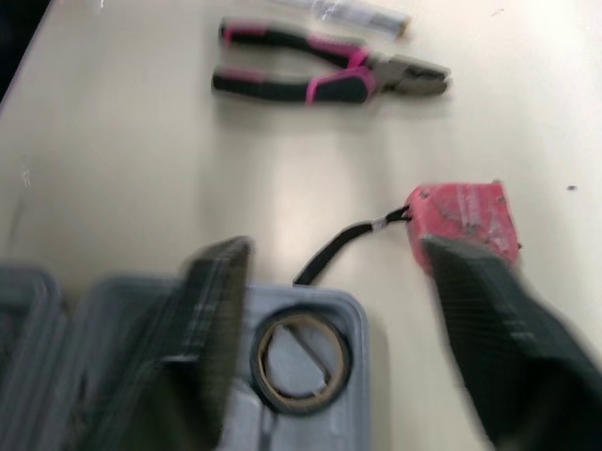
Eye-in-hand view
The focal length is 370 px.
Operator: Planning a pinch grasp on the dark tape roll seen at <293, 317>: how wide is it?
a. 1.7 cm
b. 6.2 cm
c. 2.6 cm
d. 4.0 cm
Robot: d
